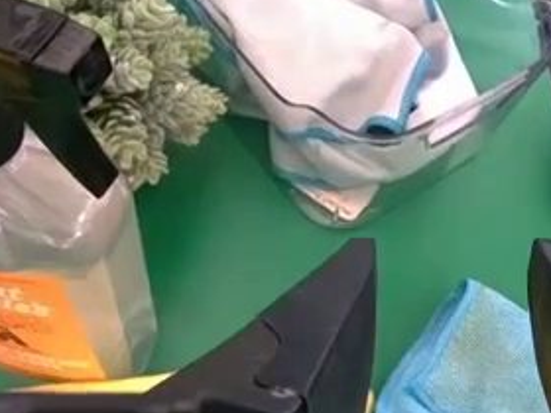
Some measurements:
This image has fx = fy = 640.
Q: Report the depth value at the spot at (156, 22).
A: It's roughly 27.9 cm from the lens.
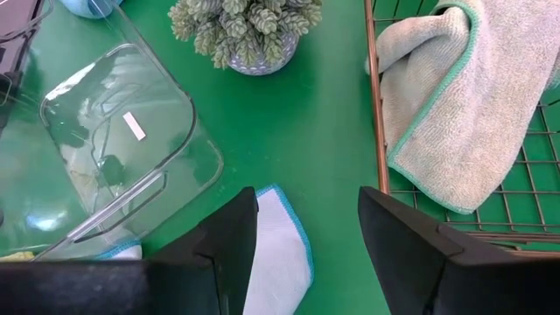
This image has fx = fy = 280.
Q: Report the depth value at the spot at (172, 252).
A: It's roughly 6.1 cm from the lens.
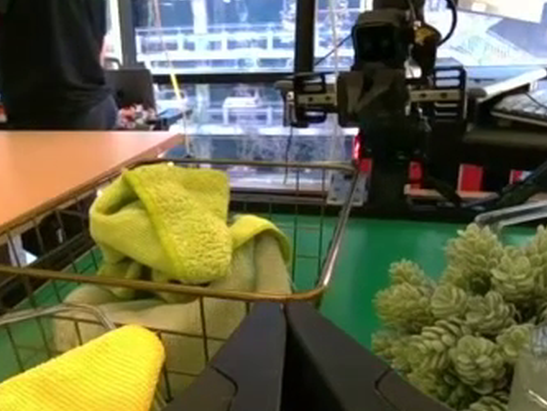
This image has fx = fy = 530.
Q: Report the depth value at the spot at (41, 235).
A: It's roughly 75.9 cm from the lens.
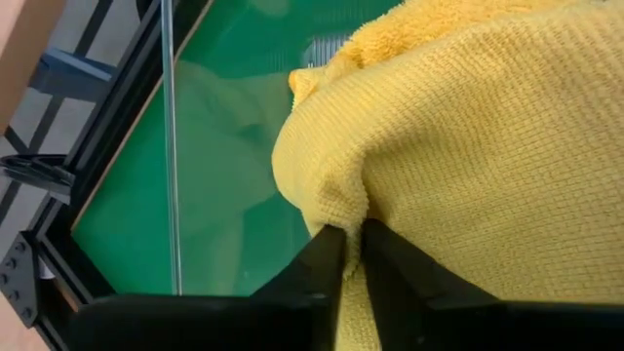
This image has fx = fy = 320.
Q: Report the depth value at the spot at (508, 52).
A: It's roughly 9.9 cm from the lens.
